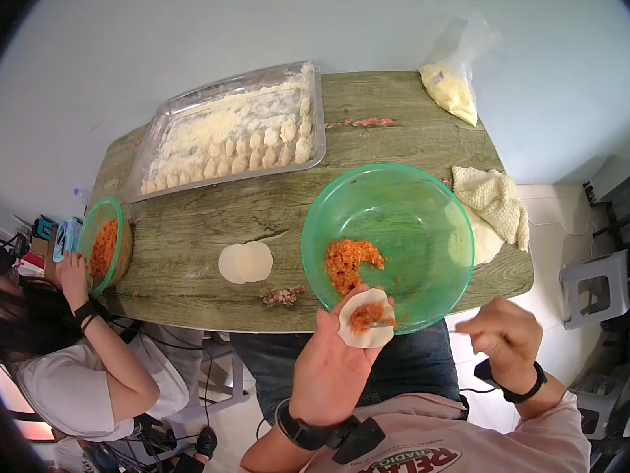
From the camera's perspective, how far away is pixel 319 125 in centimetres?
41.1

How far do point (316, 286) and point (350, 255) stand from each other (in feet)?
0.272

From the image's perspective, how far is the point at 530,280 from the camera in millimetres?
314

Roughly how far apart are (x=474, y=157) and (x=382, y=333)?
406mm

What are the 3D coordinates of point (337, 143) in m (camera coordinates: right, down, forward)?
(0.043, -0.183, 0.450)

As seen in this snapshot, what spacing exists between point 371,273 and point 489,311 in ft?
0.693

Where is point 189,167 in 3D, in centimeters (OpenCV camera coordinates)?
(-28.9, -15.5, 48.6)

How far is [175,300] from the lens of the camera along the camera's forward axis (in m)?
0.396

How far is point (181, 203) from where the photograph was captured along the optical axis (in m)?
0.463

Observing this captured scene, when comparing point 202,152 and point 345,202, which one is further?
point 202,152

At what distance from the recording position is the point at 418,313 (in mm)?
290

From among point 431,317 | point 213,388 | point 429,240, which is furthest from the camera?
point 213,388

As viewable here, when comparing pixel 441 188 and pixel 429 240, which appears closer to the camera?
pixel 441 188

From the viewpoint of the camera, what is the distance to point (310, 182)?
0.429 m

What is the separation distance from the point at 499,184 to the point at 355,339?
0.358 metres

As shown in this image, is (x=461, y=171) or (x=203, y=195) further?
(x=203, y=195)

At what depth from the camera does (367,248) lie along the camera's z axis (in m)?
0.361

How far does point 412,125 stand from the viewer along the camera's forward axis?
44.3 centimetres

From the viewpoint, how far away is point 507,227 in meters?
0.324

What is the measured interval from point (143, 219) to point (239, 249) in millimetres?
286

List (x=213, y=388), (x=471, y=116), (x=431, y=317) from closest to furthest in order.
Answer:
(x=431, y=317) < (x=471, y=116) < (x=213, y=388)

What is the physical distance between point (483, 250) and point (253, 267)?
39.4 cm

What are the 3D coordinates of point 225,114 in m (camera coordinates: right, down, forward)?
(-0.230, -0.303, 0.526)
